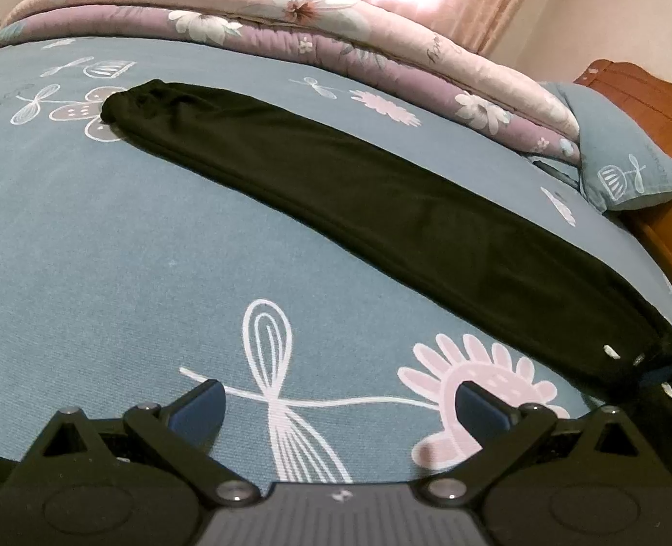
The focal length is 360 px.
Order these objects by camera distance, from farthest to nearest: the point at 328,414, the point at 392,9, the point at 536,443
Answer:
1. the point at 392,9
2. the point at 328,414
3. the point at 536,443

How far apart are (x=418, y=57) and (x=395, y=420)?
85.3 centimetres

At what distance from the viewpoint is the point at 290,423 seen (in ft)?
0.51

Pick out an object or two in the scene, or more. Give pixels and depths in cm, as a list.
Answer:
- folded floral quilt (297,20): 69.5 cm
- blue pillow (627,166): 74.5 cm
- blue bed sheet (103,263): 18.1 cm

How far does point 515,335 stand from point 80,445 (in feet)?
0.92

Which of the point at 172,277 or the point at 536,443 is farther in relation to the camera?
the point at 172,277

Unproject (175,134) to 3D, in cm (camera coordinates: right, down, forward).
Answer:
(-15.3, -13.5, 30.3)

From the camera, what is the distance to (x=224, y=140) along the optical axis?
1.040ft

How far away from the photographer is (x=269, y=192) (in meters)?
0.27

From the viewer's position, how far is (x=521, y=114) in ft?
2.75

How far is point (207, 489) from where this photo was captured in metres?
0.06

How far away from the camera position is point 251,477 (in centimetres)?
12.9

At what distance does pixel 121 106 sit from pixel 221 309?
27.3 centimetres

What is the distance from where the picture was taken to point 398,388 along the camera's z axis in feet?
0.63

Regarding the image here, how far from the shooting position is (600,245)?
0.57 metres

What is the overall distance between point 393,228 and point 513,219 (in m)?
0.20

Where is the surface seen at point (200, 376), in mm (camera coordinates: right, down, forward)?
(-64, 48, 156)

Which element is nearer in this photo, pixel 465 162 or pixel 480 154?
pixel 465 162
